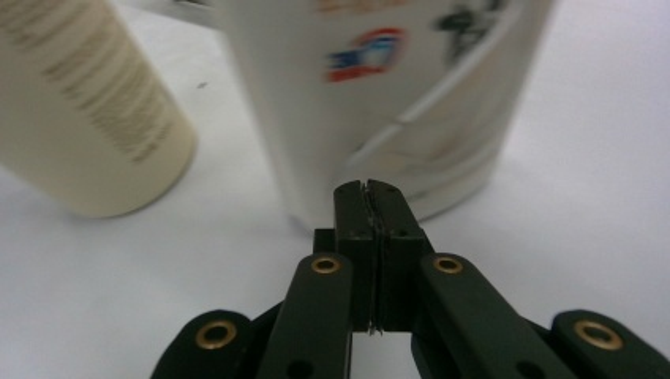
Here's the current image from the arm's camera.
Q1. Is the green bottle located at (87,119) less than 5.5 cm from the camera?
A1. no

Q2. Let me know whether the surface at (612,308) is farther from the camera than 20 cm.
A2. no

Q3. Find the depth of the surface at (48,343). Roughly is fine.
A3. 15 cm

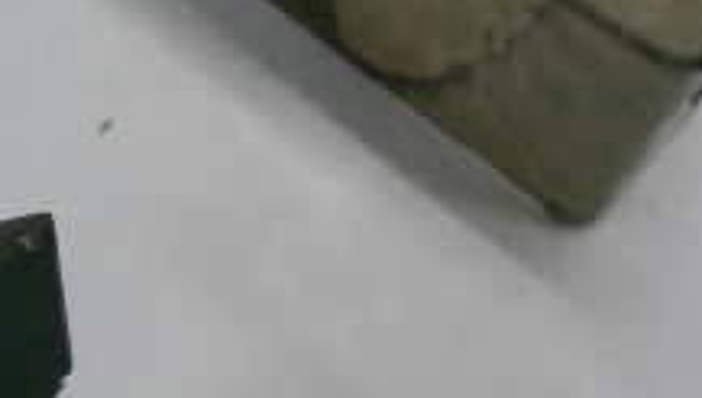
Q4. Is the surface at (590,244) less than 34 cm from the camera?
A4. yes

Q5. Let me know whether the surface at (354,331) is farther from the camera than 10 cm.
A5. yes

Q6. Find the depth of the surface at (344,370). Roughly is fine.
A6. 19 cm

